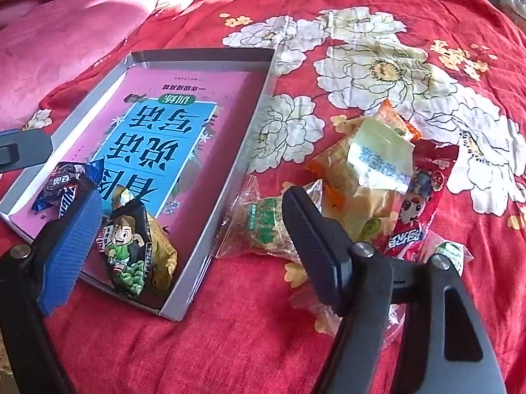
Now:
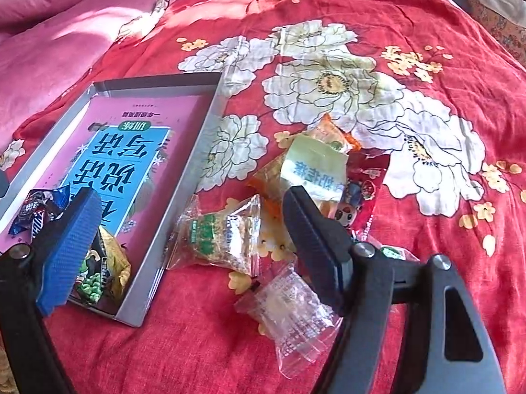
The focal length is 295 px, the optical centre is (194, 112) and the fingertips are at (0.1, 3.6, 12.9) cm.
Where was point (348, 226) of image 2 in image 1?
[416, 218]
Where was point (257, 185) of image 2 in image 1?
[317, 169]
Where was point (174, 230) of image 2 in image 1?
[227, 214]
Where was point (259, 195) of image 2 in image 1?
[322, 180]
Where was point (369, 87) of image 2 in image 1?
[422, 78]
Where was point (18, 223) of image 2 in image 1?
[43, 199]
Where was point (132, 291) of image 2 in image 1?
[181, 282]
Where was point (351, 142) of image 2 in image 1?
[412, 132]
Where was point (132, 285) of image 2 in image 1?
[181, 275]
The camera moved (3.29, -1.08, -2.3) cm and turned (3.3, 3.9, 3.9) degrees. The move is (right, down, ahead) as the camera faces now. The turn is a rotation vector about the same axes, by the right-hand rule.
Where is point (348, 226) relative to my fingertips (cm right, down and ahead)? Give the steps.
Match in image 1: (416, 218)
Lens distortion: too large to triangulate
Depth ≈ 16.7 cm
Right of the camera ≈ 10.3 cm
Down from the camera ≈ 7.6 cm
From the fingertips = (right, down, depth) - fingertips = (10.3, 7.6, 16.7) - (0.1, 3.6, 12.9) = (10.2, 4.0, 3.8) cm
If I closed now, would that point be between the fingertips? no
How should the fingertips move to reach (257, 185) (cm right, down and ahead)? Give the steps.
Match in image 1: (317, 169)
Lens distortion: too large to triangulate
Depth ≈ 24.4 cm
Right of the camera ≈ 5.4 cm
Down from the camera ≈ 6.2 cm
From the fingertips = (right, down, depth) - fingertips = (5.4, 6.2, 24.4) - (0.1, 3.6, 12.9) = (5.3, 2.6, 11.5) cm
If I closed now, would that point be between the fingertips? no
